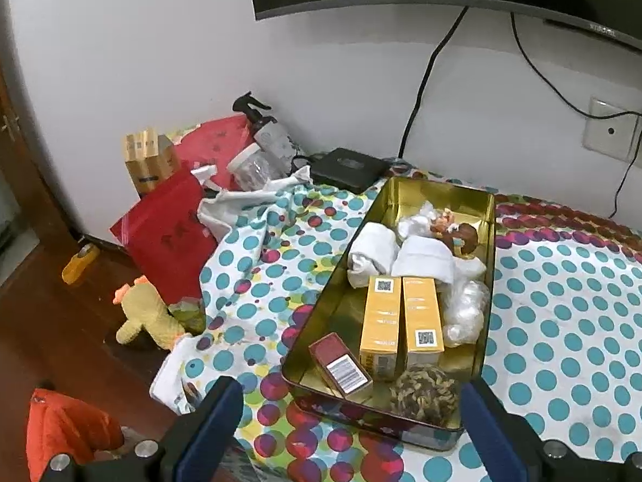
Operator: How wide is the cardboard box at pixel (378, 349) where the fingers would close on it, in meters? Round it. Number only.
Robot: 0.03
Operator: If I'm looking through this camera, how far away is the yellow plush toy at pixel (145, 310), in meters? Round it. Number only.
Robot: 0.51
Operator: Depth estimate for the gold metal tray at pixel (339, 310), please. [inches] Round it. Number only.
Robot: 14
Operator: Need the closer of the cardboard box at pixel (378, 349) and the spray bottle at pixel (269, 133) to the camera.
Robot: cardboard box
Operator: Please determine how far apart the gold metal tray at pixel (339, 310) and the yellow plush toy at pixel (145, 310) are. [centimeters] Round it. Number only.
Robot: 38
